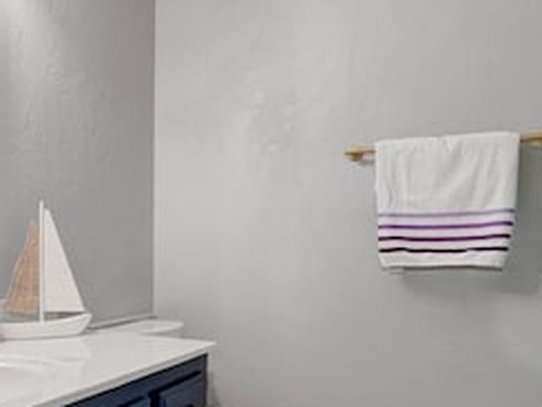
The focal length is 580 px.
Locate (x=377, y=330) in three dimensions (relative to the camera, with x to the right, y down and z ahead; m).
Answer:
(0.33, 0.44, 2.11)

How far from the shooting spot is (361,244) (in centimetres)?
214

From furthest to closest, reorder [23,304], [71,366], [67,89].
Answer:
[67,89] → [23,304] → [71,366]

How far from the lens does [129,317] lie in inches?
83.4

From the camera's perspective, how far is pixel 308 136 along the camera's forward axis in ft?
7.30

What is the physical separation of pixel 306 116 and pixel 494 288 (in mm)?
828

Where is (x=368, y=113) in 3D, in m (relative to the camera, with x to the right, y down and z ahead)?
(0.29, -0.29, 2.18)

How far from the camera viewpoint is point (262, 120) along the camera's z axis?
89.7 inches

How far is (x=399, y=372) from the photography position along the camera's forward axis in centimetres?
208

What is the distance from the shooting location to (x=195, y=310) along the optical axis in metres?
2.28

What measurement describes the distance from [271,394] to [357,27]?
52.6 inches

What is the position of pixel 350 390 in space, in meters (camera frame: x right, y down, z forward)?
(0.25, 0.66, 2.12)

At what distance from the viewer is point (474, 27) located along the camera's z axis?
212 cm

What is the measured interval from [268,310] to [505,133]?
0.92 meters

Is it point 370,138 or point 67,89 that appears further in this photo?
point 370,138

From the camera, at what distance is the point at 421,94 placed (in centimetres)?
214

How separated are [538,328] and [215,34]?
1.49 metres

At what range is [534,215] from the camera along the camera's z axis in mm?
2038

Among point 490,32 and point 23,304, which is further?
point 490,32

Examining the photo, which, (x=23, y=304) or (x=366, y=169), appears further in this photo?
(x=366, y=169)

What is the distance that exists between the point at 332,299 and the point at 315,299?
60mm

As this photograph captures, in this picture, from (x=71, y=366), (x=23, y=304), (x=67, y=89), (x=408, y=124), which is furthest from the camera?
(x=408, y=124)

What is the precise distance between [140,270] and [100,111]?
25.3 inches
